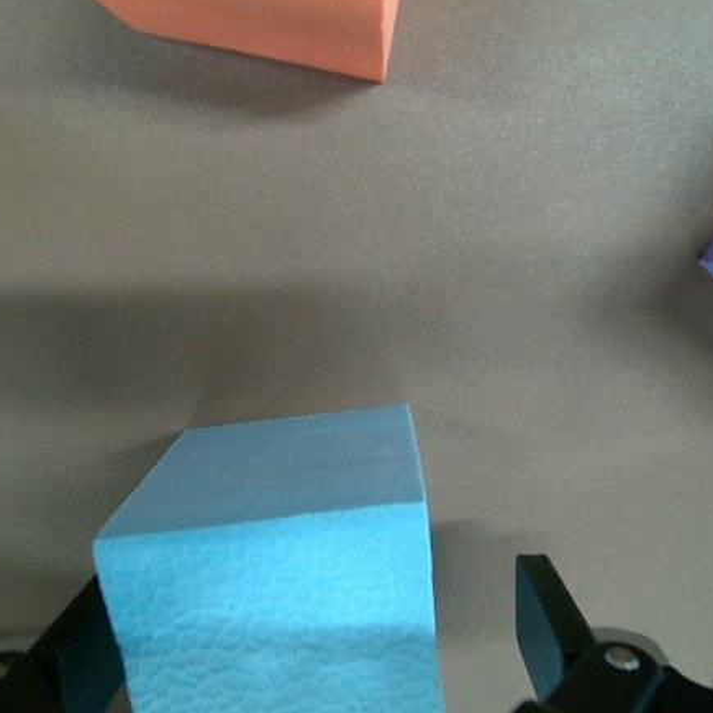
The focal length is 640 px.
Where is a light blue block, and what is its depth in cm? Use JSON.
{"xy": [263, 564], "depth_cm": 10.9}
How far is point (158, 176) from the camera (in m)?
0.158
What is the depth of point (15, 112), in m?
0.155
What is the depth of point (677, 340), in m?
0.163
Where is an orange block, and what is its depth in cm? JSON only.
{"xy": [304, 2], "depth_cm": 10.3}
